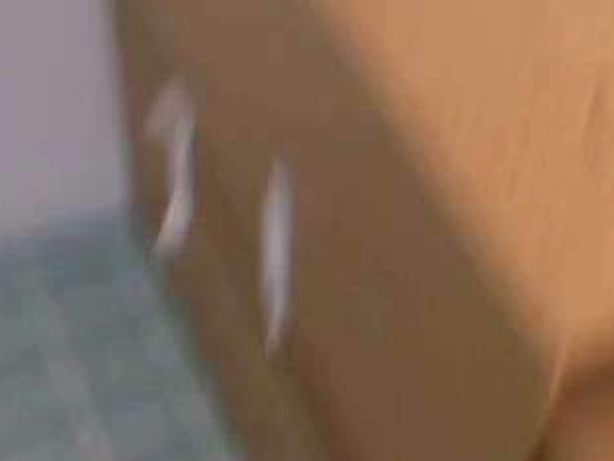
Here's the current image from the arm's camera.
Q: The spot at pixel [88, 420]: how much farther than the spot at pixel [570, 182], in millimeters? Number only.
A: 314
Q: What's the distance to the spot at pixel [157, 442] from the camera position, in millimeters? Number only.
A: 579
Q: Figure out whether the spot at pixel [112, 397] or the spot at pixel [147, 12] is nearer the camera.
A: spot at pixel [147, 12]
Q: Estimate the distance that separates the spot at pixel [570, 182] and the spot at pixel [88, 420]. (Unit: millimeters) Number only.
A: 371
